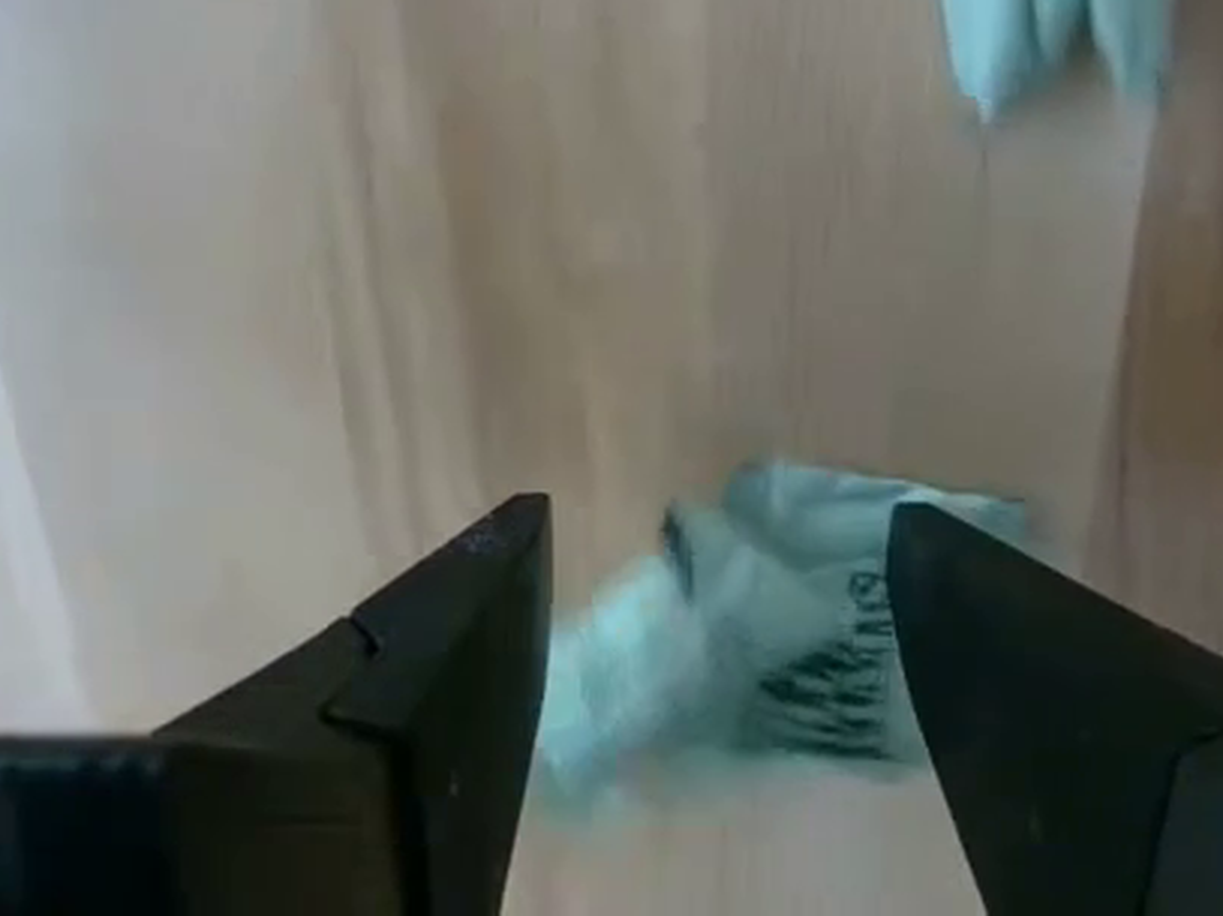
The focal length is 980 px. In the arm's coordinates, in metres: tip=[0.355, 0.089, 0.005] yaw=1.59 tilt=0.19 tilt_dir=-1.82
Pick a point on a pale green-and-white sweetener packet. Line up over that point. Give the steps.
Pale green-and-white sweetener packet: pixel (776, 662)
Going straight down, the gripper lands at: (737, 552)
Error right in the image ≈ 0.005 m
Error up in the image ≈ -0.012 m
Image right, in the arm's axes = (cos(yaw), sin(yaw)) = (cos(1.59), sin(1.59)) = (-0.019, 1.000)
Image up, in the arm's axes = (-sin(yaw), cos(yaw)) = (-1.000, -0.019)
Move = error right × image right + error up × image up = 0.005 × (-0.019, 1.000) + (-0.012) × (-1.000, -0.019) = (0.012, 0.005) m
Goal = tip + move = (0.355, 0.089) + (0.012, 0.005) = (0.367, 0.094) m
Length of the move = √(0.012² + 0.005²) = 0.013 m
Already lined up (within 0.02 m)? 0.013 < 0.02, so yes
